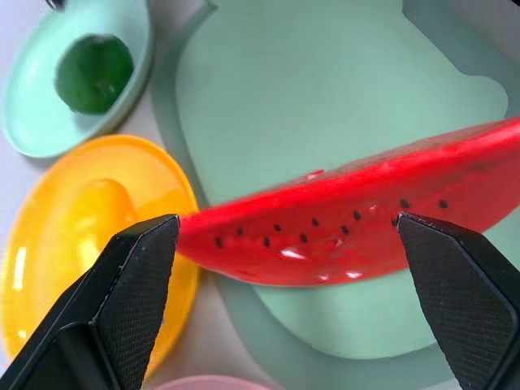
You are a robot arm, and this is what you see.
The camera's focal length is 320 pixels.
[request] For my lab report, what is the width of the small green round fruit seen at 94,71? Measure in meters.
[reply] Best guess: 0.054 meters.
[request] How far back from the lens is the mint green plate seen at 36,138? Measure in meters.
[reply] Looks like 0.305 meters.
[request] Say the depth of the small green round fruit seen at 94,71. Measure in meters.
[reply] Somewhere near 0.256 meters.
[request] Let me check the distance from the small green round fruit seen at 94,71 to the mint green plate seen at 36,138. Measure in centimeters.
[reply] About 10.5 centimeters apart.
